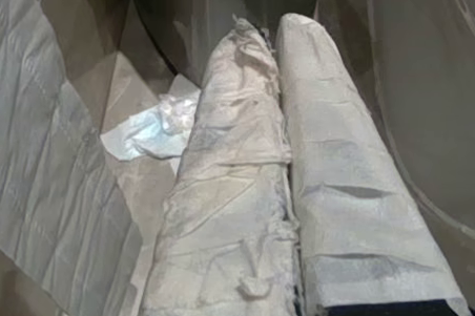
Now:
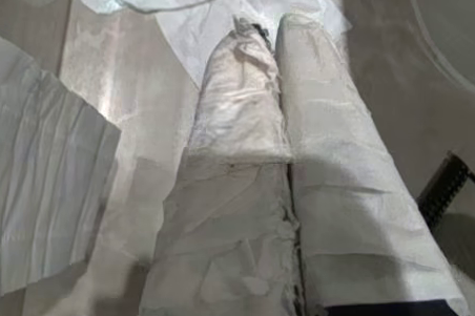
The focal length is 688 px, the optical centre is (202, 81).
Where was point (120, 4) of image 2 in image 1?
[139, 152]
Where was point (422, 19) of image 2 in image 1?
[403, 163]
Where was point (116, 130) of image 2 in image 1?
[137, 233]
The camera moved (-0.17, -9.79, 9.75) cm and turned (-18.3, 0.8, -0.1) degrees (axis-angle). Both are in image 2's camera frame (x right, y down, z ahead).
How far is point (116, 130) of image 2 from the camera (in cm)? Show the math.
In image 1: (137, 233)
Lens distortion: small
Corrected for the turn = (137, 233) rotated by (18.3, -0.8, 0.1) degrees = (128, 11)
Disparity in y = 11 - 130 = -119 px
Pixels from centre = 11 - 81 = -70 px
Depth = (focal length * move down - pixels from centre * move ahead) / disparity = (688 * (-9.79) - (-70) * 9.75) / (-119) = (-6735.52 - (-682.5)) / (-119) = -6053.02 / (-119) = 50.9 cm
